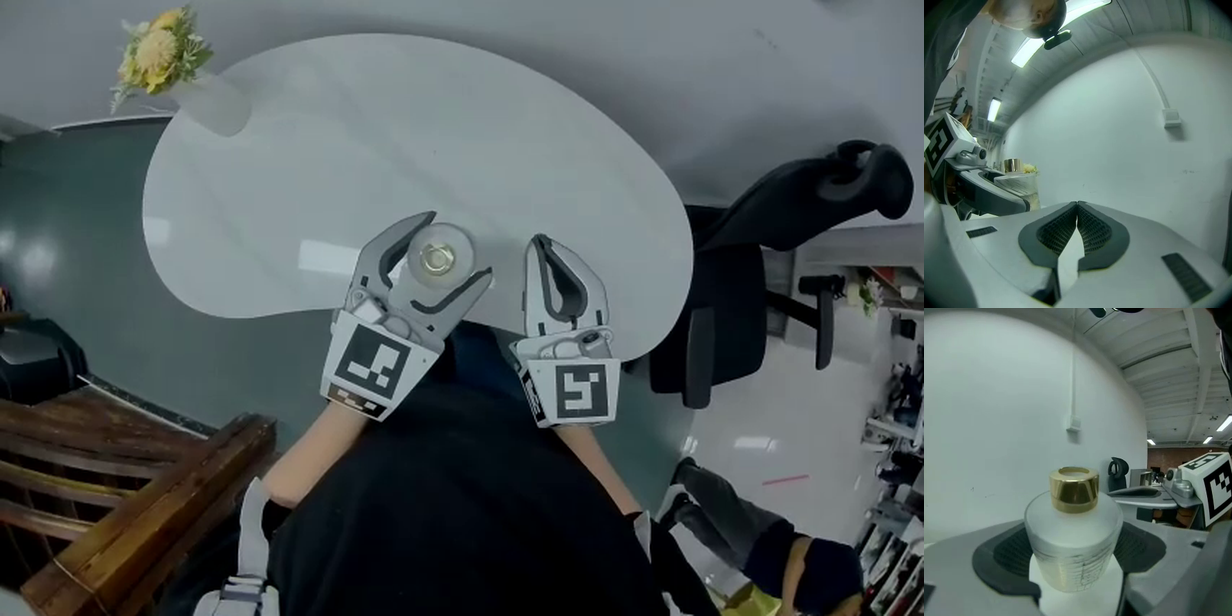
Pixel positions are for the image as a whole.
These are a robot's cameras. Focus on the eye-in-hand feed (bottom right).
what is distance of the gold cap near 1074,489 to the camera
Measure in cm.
5.7
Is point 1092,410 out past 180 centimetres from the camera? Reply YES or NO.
NO
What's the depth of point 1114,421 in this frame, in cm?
101.1
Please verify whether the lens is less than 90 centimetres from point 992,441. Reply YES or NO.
YES
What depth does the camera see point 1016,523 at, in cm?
6.2
